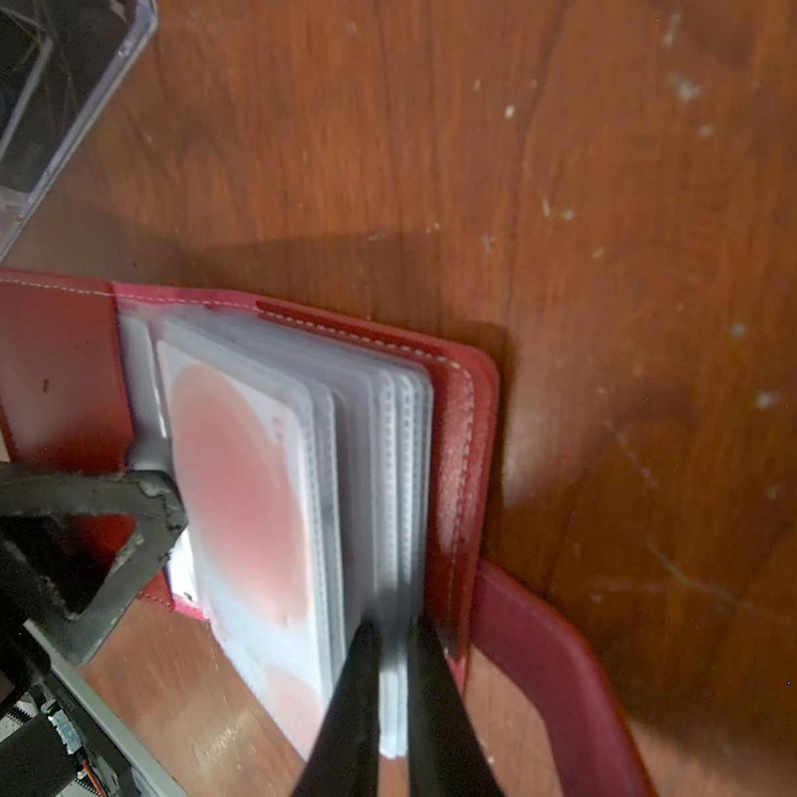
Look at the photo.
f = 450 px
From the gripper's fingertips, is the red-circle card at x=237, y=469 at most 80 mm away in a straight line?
yes
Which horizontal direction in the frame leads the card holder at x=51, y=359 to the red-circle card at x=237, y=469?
right
